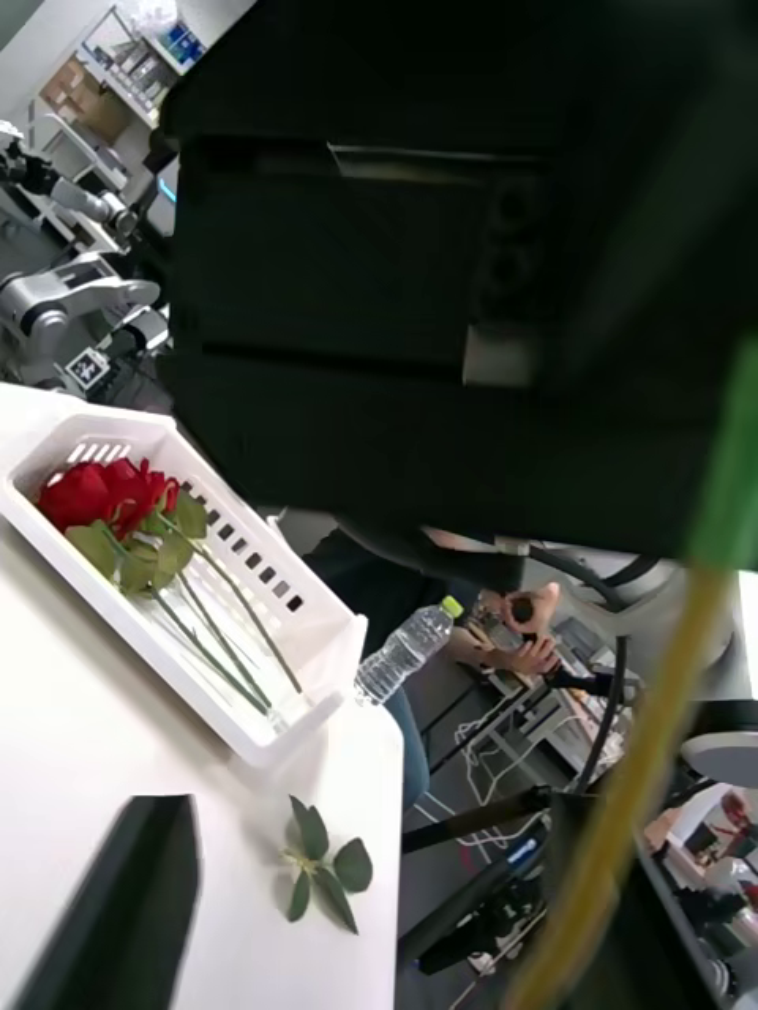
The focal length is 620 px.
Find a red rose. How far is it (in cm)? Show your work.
Position in the image: (82, 493)
Edge pixels: (67, 472), (81, 524)
Apparent span = √((81 − 67)² + (524 − 472)²) = 54 px
Physical span ≈ 5.1 cm
Depth = focal length × physical span / apparent span = 620 × 5.1 / 54 = 58.6 cm
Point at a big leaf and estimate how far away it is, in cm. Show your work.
Position in the image: (354, 868)
Edge pixels: (344, 848), (364, 889)
Apparent span = √((364 − 344)² + (889 − 848)²) = 46 px
Physical span ≈ 4.3 cm
Depth = focal length × physical span / apparent span = 620 × 4.3 / 46 = 58.0 cm
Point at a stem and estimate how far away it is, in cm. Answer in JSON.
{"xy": [220, 636], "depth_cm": 68.1}
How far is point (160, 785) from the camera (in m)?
0.462
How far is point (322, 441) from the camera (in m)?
0.086
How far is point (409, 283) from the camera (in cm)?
7.8
